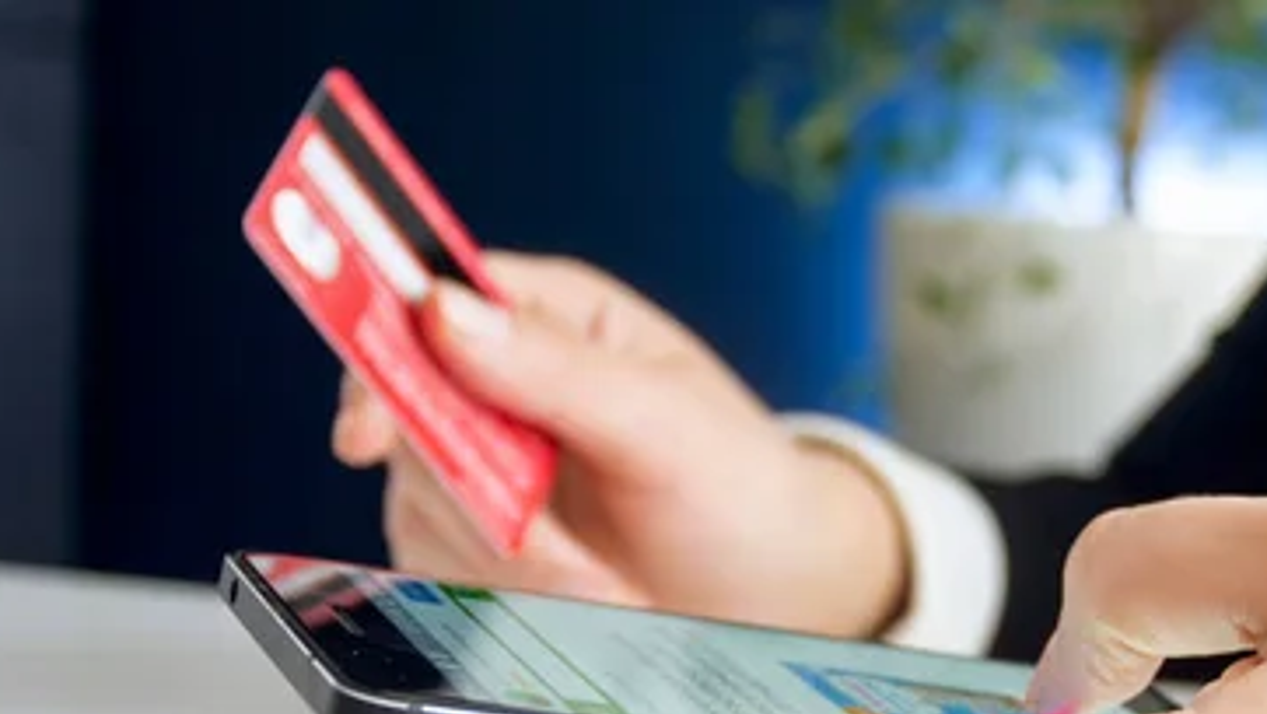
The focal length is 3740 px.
Quick one: depth of the red credit card?
A) 62.2 centimeters B) 28.7 centimeters
A

Quick one: depth of the black smartphone?
A) 46.0 centimeters B) 22.3 centimeters
A

Quick one: depth of the white shirt cuff?
A) 69.8 centimeters B) 32.7 centimeters
A

Quick one: depth of the white flower pot?
A) 94.4 centimeters B) 134.8 centimeters
B

